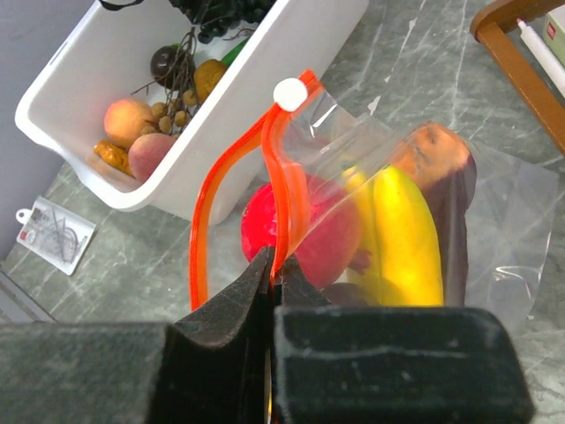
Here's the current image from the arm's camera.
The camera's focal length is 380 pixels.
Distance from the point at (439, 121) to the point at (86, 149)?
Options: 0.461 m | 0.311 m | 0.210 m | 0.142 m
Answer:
0.461 m
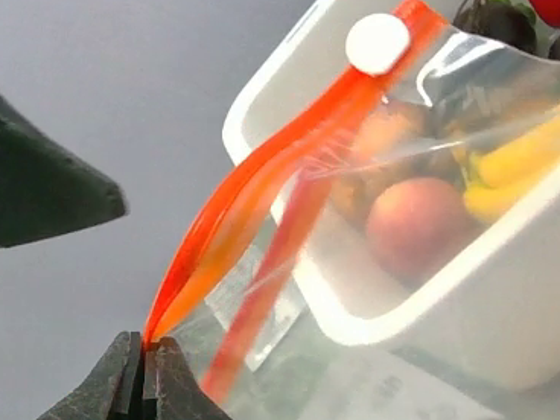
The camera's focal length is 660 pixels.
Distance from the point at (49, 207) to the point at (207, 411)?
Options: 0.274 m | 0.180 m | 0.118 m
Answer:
0.180 m
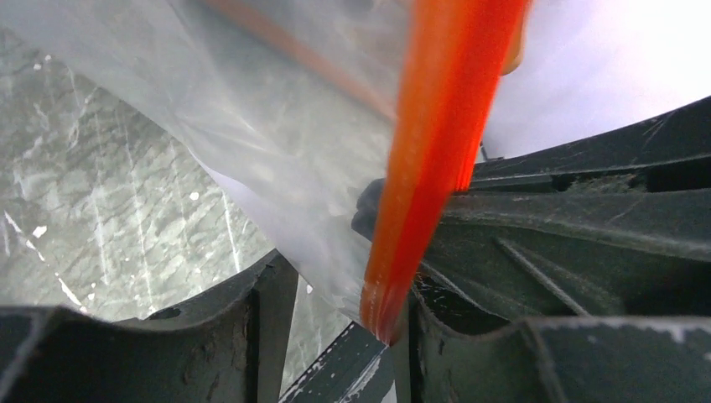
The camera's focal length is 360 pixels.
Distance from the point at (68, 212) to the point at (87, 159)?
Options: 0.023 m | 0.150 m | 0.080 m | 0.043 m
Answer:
0.043 m
